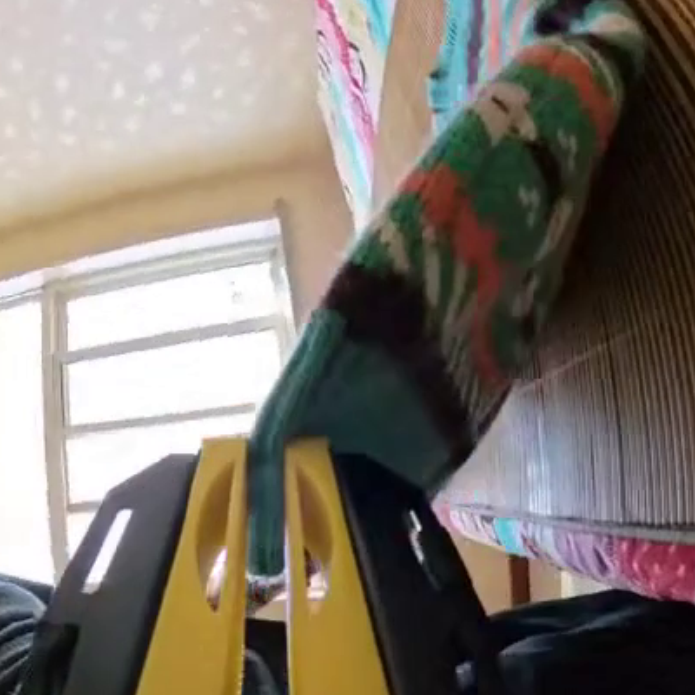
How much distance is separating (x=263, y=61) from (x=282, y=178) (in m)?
0.731

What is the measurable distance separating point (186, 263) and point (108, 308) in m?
0.522

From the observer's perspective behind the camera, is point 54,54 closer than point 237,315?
Yes

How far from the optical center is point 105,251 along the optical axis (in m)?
2.383

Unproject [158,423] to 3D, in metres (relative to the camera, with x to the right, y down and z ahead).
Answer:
(-0.993, 0.382, 2.421)

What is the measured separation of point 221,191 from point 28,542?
2.249 metres

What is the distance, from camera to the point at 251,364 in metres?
2.515

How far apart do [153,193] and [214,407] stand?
1.196 meters

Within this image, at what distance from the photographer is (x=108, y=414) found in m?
2.423

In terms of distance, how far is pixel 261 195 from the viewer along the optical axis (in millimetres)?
2465

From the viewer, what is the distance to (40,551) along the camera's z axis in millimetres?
2212

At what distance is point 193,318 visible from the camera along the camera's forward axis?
2563mm

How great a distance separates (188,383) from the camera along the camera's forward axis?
8.155ft

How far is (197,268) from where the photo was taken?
259.5 cm

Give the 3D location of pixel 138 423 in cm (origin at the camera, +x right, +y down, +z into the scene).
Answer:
(-111.4, 38.1, 241.5)

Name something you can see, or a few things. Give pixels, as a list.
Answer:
- patterned sock (482, 228)
